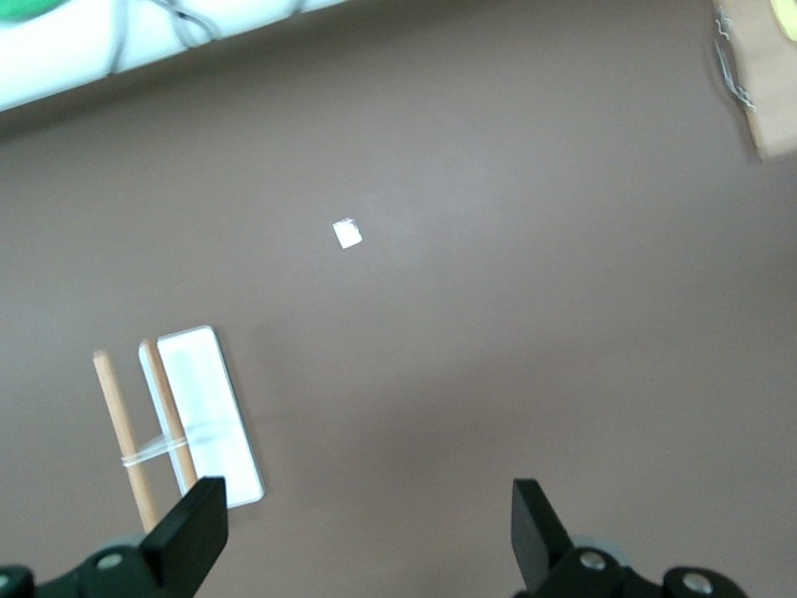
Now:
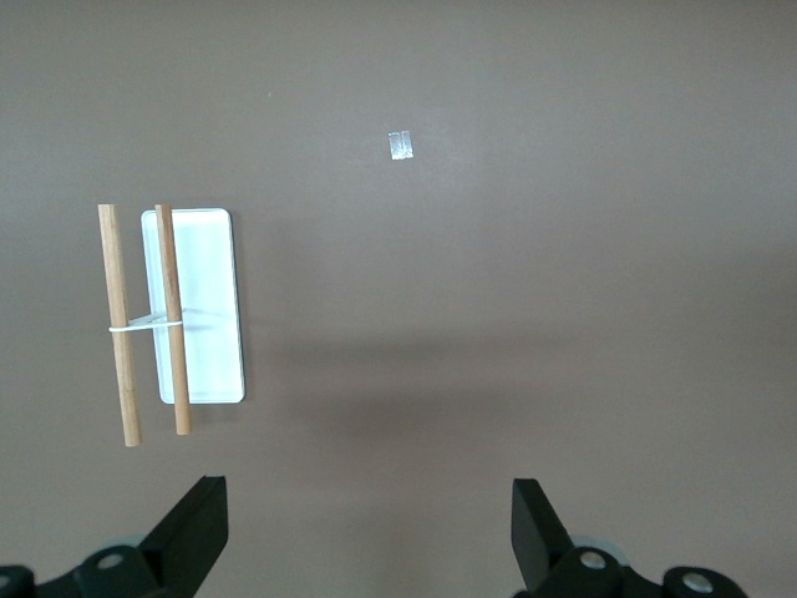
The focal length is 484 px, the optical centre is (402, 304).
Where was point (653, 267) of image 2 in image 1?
[605, 281]
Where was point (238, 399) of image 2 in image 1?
[258, 496]
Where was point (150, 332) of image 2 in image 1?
[166, 455]
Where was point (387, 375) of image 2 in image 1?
[388, 441]
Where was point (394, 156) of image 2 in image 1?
[344, 244]
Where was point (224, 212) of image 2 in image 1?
[209, 329]
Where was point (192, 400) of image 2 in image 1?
hidden
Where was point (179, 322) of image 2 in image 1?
[184, 441]
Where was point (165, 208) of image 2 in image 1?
[150, 343]
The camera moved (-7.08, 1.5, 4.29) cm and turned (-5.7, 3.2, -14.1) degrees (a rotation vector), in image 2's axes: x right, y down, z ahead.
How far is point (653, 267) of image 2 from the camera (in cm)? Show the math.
In image 1: (605, 281)
Lens distortion: small
With the camera's turn undone = (605, 281) rotated by (5.7, -3.2, 14.1) degrees = (580, 280)
Parallax in x = 580 - 653 = -73 px
Pixels from centre = 580 - 402 = 178 px
Depth = (focal length × move right - pixels from centre × move ahead) / parallax = (484 × (-7.08) - 178 × 4.29) / (-73) = (-3426.72 - 763.62) / (-73) = -4190.34 / (-73) = 57.4 cm
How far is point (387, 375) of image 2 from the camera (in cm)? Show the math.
In image 1: (388, 441)
Lens distortion: small
With the camera's turn undone = (388, 441) rotated by (5.7, -3.2, 14.1) degrees = (335, 381)
Parallax in x = 335 - 387 = -52 px
Pixels from centre = 335 - 402 = -67 px
Depth = (focal length × move right - pixels from centre × move ahead) / parallax = (484 × (-7.08) - (-67) × 4.29) / (-52) = (-3426.72 - (-287.43)) / (-52) = -3139.29 / (-52) = 60.4 cm
